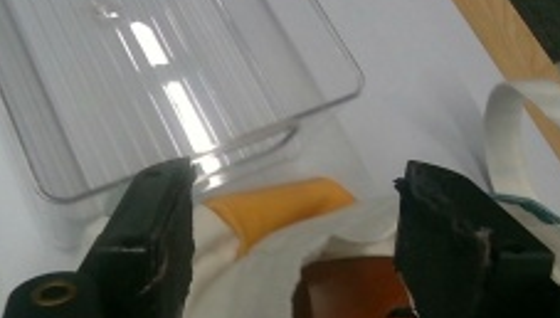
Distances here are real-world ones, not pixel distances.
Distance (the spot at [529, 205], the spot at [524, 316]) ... 14.9cm.
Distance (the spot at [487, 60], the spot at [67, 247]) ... 32.2cm.
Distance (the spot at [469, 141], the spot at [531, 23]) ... 124.7cm.
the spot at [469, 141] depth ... 37.3cm.
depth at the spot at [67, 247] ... 25.4cm.
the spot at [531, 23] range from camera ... 145.2cm.
